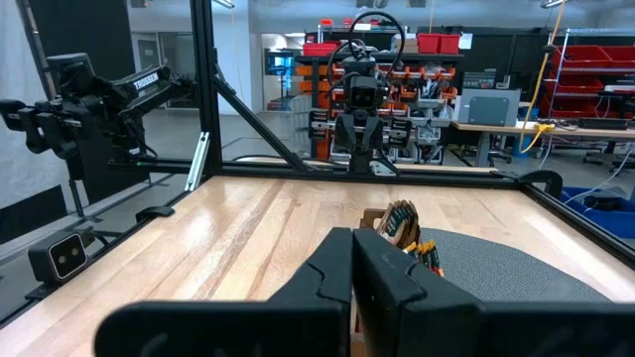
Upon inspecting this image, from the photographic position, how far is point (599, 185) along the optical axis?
9.360 feet

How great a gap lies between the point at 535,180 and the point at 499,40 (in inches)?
138.15

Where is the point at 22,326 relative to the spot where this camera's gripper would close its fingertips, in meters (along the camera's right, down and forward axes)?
(-0.307, 0.128, 0.212)

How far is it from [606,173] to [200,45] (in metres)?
4.072

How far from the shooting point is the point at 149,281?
39.4cm

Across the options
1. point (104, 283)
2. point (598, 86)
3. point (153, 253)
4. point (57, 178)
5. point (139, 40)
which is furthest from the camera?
point (139, 40)

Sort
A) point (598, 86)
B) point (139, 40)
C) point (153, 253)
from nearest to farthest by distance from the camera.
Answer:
point (153, 253)
point (598, 86)
point (139, 40)

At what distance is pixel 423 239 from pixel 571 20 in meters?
4.803

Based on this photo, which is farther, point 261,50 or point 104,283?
point 261,50

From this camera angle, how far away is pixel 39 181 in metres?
1.992

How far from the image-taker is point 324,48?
2.374 metres

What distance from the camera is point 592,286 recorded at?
1.300 feet

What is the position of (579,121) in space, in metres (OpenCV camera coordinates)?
(1.804, -0.405, 2.219)

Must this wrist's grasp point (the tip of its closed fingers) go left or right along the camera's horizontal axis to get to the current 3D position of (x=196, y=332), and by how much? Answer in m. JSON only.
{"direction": "left", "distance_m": 0.025}

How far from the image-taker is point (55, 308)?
34.6 cm

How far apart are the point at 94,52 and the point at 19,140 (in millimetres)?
839

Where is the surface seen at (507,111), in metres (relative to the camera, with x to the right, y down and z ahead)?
(1.182, -0.430, 2.020)

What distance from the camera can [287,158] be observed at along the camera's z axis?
2.532 feet

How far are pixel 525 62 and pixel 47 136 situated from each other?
423.4 centimetres

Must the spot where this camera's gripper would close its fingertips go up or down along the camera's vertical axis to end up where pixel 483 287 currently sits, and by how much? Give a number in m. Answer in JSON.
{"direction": "down", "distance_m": 0.111}

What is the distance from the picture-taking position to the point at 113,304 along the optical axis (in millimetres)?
352

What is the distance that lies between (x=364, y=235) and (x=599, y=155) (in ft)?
15.288

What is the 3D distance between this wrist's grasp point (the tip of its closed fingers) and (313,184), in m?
0.631

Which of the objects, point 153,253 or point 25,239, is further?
point 25,239

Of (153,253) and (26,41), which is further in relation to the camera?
(26,41)

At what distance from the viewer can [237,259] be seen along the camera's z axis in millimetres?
446

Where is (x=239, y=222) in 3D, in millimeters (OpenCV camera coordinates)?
(-136, 73, 555)
